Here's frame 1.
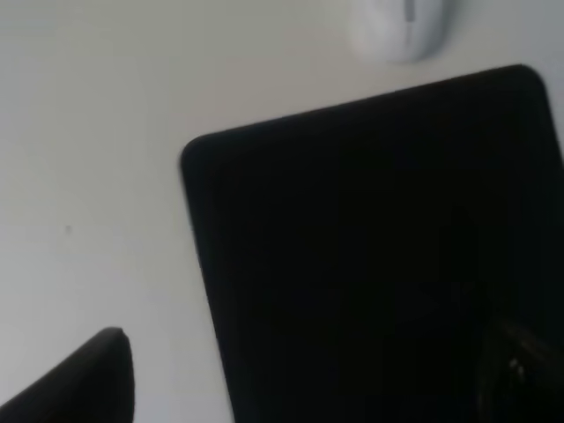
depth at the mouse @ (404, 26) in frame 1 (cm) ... 34.5
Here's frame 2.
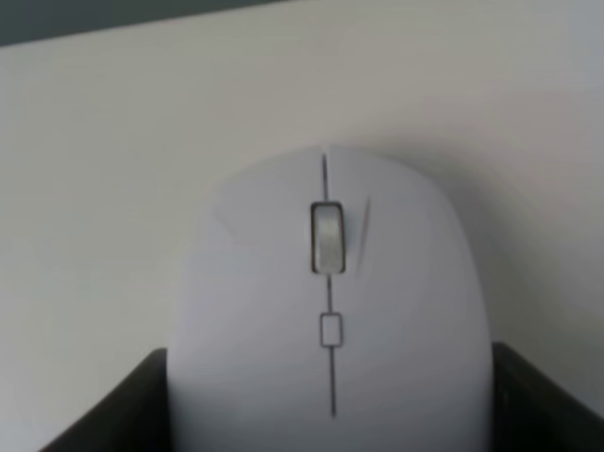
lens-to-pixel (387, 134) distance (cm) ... 14.6
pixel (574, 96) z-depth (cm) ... 14.8
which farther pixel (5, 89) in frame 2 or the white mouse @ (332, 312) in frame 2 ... pixel (5, 89) in frame 2
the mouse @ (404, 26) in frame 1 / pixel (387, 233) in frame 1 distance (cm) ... 13.4
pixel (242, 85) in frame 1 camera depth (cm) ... 33.2
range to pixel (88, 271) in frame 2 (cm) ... 13.9
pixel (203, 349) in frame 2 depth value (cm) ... 9.4
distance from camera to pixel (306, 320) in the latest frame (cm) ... 9.4
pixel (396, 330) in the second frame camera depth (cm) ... 9.4
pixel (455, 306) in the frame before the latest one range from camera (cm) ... 33.1
